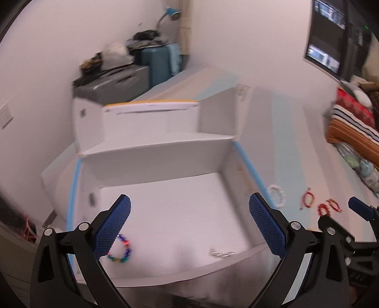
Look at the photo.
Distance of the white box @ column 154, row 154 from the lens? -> 29.5 cm.
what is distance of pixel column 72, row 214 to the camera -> 16.2 cm.
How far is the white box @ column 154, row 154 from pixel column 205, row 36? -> 120.6 cm.
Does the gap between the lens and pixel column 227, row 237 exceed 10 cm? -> Yes.
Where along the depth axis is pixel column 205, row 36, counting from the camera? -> 95.2 cm.
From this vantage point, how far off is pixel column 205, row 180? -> 37.7 cm.
